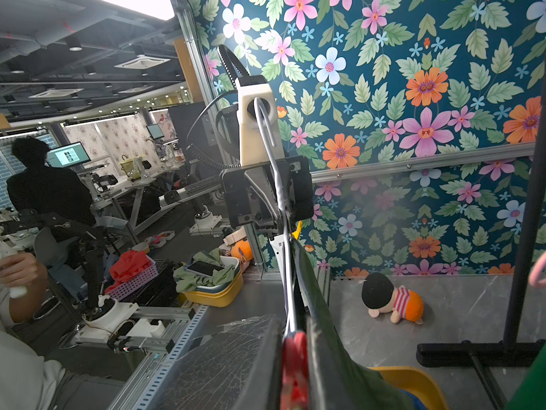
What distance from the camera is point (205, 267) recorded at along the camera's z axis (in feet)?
3.147

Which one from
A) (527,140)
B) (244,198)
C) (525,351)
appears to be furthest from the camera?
(527,140)

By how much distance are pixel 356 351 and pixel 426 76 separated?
0.727 meters

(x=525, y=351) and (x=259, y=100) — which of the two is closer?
(x=259, y=100)

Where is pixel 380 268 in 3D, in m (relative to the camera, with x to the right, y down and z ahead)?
(0.430, 0.234, 0.891)

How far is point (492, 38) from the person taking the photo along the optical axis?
505mm

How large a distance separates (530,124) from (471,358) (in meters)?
0.581

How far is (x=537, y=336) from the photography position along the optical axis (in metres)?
0.538

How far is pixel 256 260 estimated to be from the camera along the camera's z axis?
1.017 m

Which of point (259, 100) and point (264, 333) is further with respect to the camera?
point (264, 333)

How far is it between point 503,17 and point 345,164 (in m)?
0.482

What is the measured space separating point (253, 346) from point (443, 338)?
1.787ft

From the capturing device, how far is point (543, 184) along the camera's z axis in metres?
0.348

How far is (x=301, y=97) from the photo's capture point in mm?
706

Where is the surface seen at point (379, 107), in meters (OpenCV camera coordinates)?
(0.315, -0.266, 0.646)

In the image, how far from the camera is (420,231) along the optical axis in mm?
778

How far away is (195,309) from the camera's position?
94.8 cm
